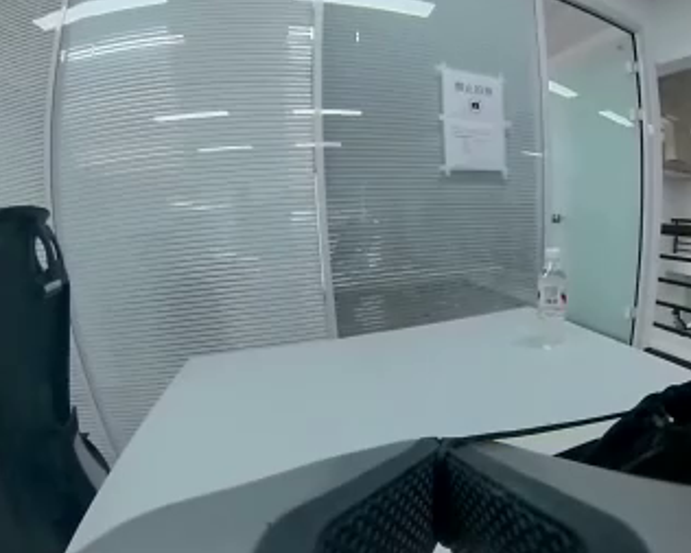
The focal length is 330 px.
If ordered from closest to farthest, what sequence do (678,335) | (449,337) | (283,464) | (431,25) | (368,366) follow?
(283,464) → (368,366) → (449,337) → (431,25) → (678,335)

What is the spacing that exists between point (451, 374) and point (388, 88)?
3.810ft

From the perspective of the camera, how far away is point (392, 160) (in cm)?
129.8

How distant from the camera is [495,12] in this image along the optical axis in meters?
1.232

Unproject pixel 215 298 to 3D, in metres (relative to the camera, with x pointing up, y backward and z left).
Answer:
(-0.081, -1.289, 0.500)

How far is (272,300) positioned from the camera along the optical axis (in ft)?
4.333

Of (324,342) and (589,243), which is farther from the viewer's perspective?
(589,243)

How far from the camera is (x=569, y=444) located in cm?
33.1

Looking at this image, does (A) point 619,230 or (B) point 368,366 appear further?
(A) point 619,230

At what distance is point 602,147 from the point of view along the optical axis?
1.592m

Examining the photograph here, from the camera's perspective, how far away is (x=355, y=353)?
0.766 m

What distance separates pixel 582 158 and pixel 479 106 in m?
0.988

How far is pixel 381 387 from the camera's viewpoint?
0.586m

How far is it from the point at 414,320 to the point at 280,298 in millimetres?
568

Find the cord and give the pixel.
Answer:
(545, 429)

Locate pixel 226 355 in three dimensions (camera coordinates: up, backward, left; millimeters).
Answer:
(-196, -848, 307)

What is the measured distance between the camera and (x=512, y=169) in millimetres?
1376

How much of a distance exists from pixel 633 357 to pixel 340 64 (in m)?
1.388
